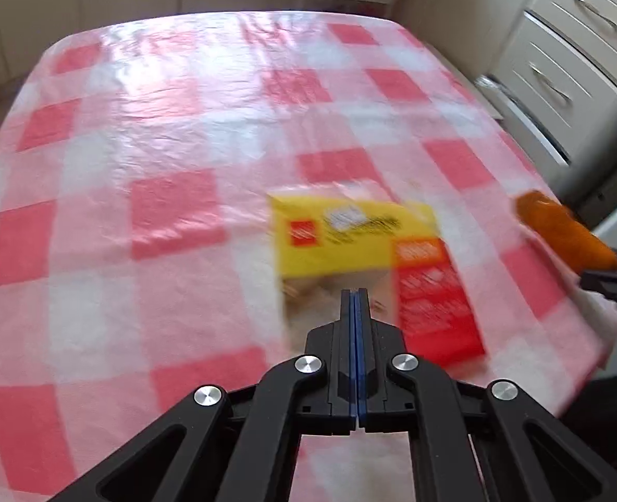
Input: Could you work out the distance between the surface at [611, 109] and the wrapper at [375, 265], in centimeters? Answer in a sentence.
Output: Taking depth into account, the surface at [611, 109] and the wrapper at [375, 265] are 69.1 centimeters apart.
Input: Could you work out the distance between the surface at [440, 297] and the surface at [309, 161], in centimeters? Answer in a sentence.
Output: Taking depth into account, the surface at [440, 297] and the surface at [309, 161] are 12.0 centimeters apart.
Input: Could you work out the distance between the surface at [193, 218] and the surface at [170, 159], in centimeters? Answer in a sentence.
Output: Taking depth into account, the surface at [193, 218] and the surface at [170, 159] are 5.0 centimeters apart.
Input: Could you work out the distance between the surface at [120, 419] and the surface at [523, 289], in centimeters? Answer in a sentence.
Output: Taking depth into account, the surface at [120, 419] and the surface at [523, 289] are 24.5 centimeters apart.
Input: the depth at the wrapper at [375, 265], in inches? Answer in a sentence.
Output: The wrapper at [375, 265] lies at roughly 6.4 inches from the camera.
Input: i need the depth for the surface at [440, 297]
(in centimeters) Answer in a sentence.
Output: From the lens, the surface at [440, 297] is about 16.1 centimeters away.
